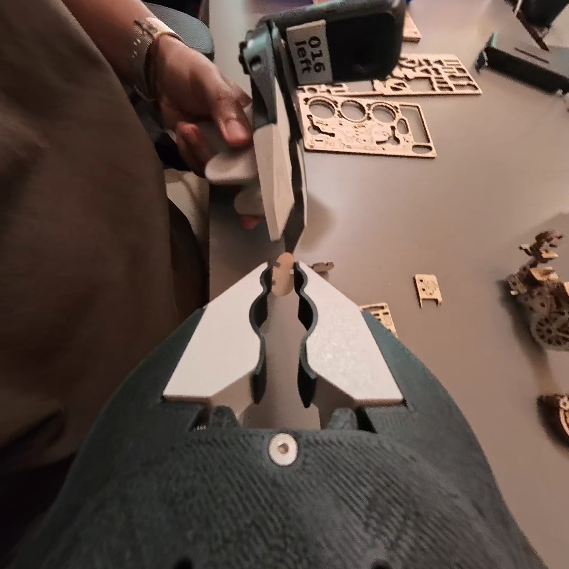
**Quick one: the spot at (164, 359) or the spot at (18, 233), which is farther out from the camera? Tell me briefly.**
The spot at (18, 233), I'd say.

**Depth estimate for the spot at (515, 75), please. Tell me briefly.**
0.383m.

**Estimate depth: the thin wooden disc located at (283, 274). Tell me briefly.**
Its depth is about 0.144m.

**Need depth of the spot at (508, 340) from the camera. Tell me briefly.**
Estimated at 0.220m.

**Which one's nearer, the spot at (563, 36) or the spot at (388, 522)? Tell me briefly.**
That's the spot at (388, 522).

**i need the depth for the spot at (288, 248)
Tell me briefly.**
Looks like 0.165m.

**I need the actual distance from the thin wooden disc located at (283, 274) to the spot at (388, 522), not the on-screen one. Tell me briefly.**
About 0.114m apart.

